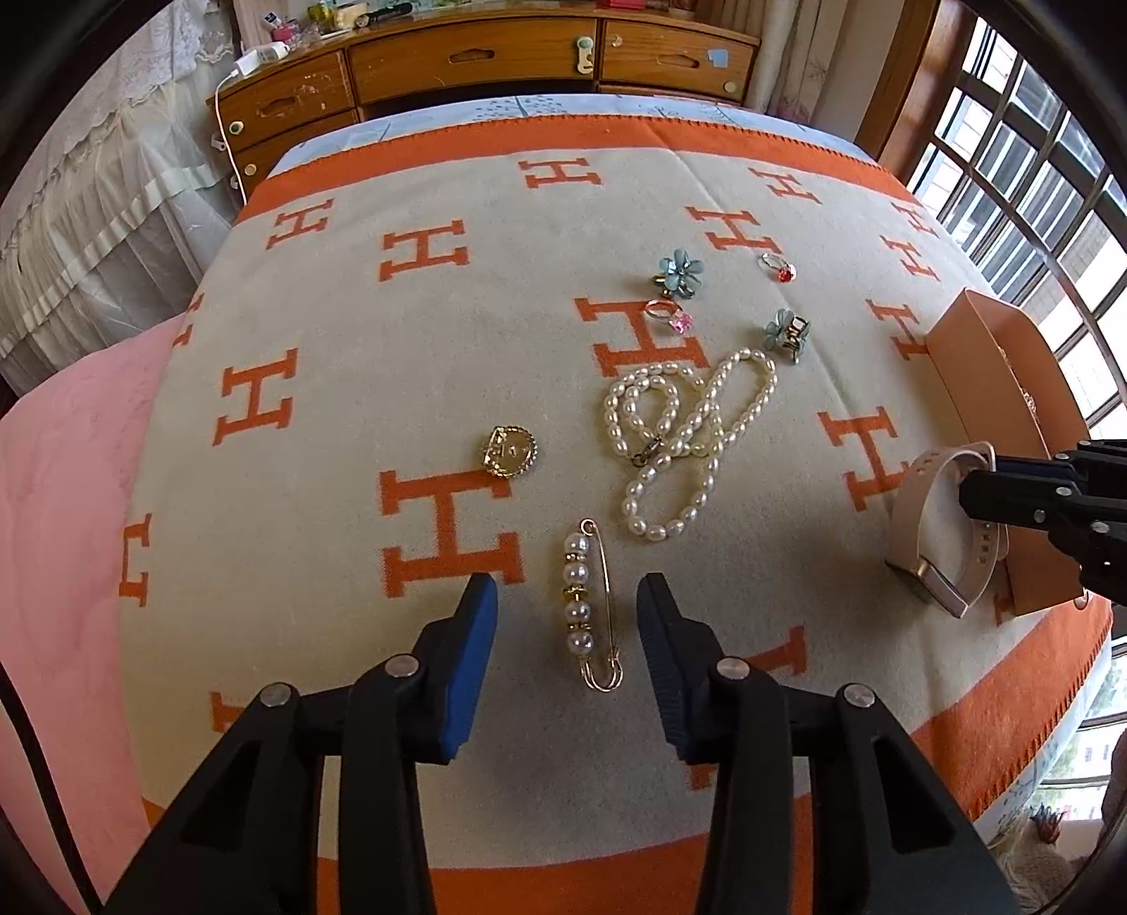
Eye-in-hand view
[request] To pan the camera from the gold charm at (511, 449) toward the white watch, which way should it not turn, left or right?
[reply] left
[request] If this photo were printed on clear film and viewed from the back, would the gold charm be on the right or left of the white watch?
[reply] right
